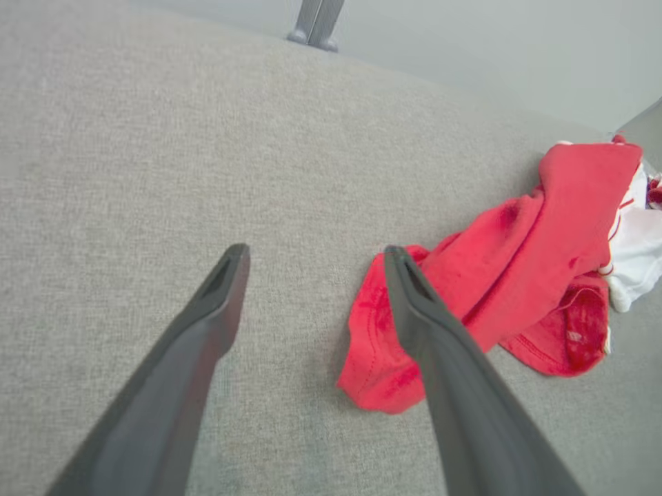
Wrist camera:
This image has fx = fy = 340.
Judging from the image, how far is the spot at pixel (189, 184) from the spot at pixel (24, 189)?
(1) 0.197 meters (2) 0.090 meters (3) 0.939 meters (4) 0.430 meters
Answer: (2)
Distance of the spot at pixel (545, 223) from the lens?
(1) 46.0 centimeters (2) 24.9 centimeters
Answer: (2)
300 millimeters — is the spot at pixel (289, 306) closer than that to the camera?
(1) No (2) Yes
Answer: (2)
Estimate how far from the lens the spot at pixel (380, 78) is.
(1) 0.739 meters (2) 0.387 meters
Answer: (2)
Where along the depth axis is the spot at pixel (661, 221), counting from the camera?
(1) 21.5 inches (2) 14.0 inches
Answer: (2)
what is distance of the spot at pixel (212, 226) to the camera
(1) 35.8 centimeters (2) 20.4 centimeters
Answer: (2)
